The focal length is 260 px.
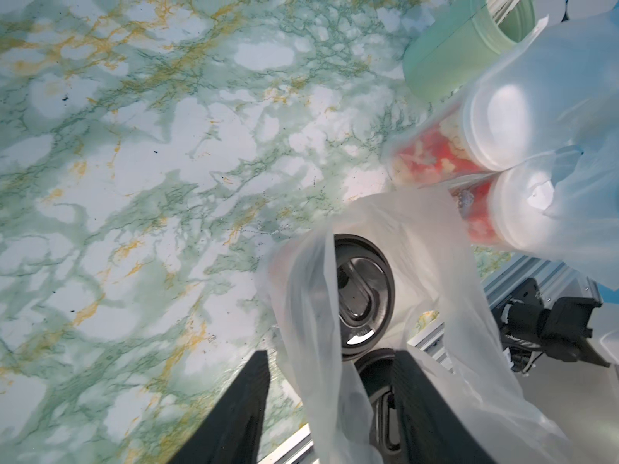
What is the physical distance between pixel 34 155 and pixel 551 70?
496mm

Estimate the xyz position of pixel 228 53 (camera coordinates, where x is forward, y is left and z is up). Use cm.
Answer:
(33.9, 10.6, 22.1)

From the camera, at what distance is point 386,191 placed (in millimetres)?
419

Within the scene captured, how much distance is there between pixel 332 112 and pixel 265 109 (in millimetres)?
103

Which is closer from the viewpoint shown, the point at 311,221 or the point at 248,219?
the point at 248,219

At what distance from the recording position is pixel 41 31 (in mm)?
277

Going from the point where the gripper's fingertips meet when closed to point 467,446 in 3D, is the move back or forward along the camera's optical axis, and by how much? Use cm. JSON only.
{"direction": "back", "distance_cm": 3.9}

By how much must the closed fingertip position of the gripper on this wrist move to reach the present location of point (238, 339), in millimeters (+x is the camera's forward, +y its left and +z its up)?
(241, 93, -80)

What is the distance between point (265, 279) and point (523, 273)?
1.803ft

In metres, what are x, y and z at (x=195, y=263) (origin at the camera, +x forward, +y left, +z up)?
(0.323, 0.135, -0.034)

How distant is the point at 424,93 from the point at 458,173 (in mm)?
207

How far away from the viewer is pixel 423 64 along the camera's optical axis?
0.40 meters

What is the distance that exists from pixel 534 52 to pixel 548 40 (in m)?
0.01

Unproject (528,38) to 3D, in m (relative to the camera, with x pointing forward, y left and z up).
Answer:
(0.211, -0.195, 0.162)

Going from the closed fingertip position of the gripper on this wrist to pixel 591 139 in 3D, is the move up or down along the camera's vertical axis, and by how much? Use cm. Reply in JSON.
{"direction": "up", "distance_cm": 11.7}

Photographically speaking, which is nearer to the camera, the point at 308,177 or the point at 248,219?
the point at 248,219

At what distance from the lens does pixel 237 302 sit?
1.110 ft

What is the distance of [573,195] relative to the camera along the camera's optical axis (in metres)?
0.19

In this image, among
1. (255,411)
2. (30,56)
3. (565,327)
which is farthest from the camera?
(565,327)

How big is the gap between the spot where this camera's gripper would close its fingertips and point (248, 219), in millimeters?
269

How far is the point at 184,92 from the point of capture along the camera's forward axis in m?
0.32

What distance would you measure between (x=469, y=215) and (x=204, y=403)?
0.38 metres

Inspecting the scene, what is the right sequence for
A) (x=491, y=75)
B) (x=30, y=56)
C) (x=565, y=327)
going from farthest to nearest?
(x=565, y=327)
(x=30, y=56)
(x=491, y=75)

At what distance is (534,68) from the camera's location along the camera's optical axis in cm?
22.1

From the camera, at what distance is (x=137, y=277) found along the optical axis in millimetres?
303

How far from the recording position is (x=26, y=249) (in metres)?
0.27

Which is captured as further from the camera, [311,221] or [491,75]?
[311,221]
